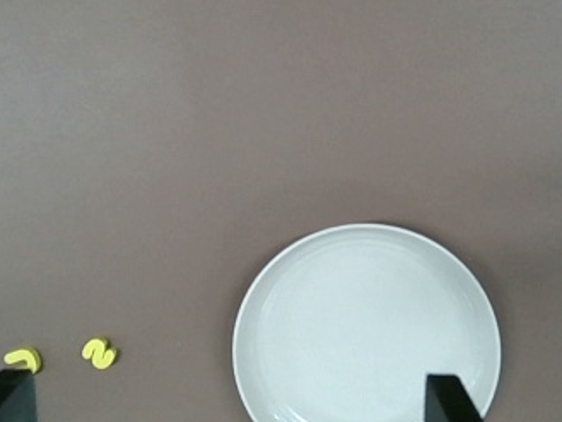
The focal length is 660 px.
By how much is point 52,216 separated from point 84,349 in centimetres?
10.9

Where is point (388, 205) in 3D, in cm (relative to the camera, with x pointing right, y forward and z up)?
(8.2, 50.5, 0.5)

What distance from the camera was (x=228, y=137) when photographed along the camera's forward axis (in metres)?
0.504

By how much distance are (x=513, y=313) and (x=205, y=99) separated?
286mm

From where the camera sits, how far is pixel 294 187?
507 mm

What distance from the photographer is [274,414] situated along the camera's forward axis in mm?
531

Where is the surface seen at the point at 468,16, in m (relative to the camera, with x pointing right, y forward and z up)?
(0.139, 0.478, 0.144)

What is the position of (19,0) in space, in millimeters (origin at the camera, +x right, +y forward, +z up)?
(-203, 497, 163)

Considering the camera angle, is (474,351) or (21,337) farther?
(21,337)

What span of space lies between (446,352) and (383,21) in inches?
10.08

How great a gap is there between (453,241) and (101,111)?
0.944 ft

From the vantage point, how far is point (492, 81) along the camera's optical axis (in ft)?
1.590

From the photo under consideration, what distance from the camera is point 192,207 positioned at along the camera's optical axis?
51.5cm

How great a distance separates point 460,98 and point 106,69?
0.885 feet

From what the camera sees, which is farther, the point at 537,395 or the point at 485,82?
the point at 537,395

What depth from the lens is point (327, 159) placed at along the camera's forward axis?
0.502 m

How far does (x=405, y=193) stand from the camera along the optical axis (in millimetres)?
503

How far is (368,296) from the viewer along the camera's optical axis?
1.689 ft

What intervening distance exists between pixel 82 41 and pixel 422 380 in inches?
14.78

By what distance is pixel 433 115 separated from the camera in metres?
0.492

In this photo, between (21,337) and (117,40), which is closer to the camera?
(117,40)
